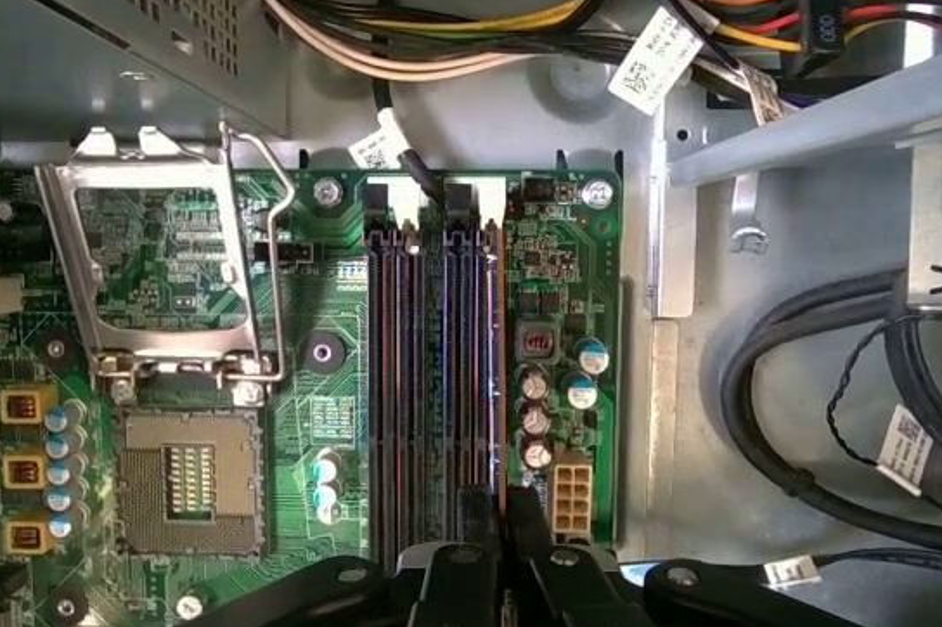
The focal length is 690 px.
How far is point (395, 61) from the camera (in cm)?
18.0
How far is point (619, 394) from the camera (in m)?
0.19
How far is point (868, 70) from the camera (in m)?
0.18
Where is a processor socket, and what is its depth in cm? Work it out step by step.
Pixel: (194, 478)
Endpoints: (122, 484), (260, 484)
Size in the image = 260 - 122 = 138 px
Physical size ~ 3.9 cm
Depth = focal length * physical size / size in the image = 690 * 3.9 / 138 = 19.5 cm
